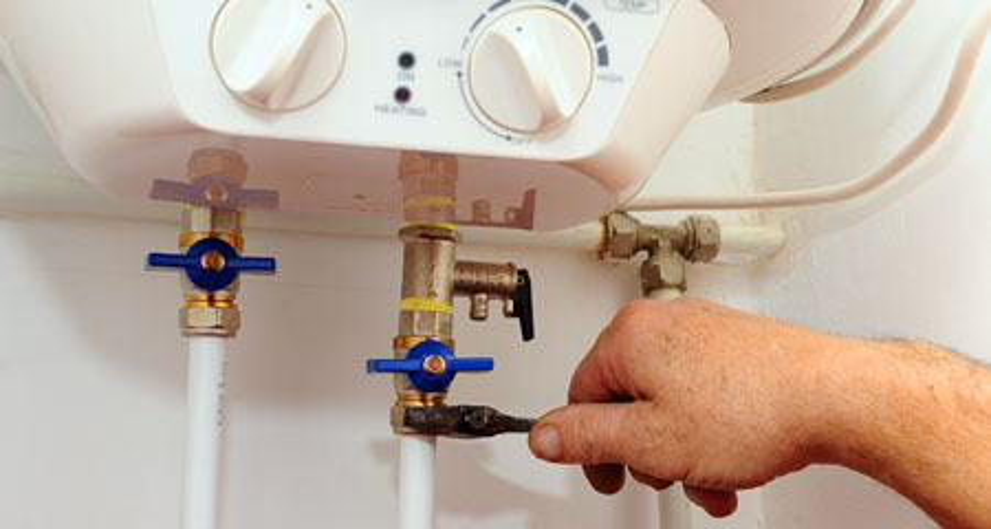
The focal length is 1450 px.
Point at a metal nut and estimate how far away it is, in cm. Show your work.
Position in the image: (210, 320)
Opposite edges: (179, 320), (238, 322)
Size in the image = √((238 - 179)² + (322 - 320)²) = 59 px
Actual size ≈ 2.6 cm
Depth = focal length · actual size / size in the image = 1450 · 2.6 / 59 = 63.9 cm
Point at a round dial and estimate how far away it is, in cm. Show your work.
Position in the image: (531, 69)
Opposite edges: (489, 117), (571, 20)
Size in the image = √((571 - 489)² + (117 - 20)²) = 127 px
Actual size ≈ 4.6 cm
Depth = focal length · actual size / size in the image = 1450 · 4.6 / 127 = 52.5 cm
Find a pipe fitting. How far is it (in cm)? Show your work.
Position in the image: (661, 247)
Opposite edges: (602, 245), (719, 250)
Size in the image = √((719 - 602)² + (250 - 245)²) = 117 px
Actual size ≈ 6.3 cm
Depth = focal length · actual size / size in the image = 1450 · 6.3 / 117 = 78.1 cm
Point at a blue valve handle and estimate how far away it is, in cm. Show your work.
Position in the image: (212, 274)
Opposite edges: (148, 261), (274, 267)
Size in the image = √((274 - 148)² + (267 - 261)²) = 126 px
Actual size ≈ 5.5 cm
Depth = focal length · actual size / size in the image = 1450 · 5.5 / 126 = 63.3 cm
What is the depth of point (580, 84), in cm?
53.5
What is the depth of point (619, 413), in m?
0.596
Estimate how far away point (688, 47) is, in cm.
55.8
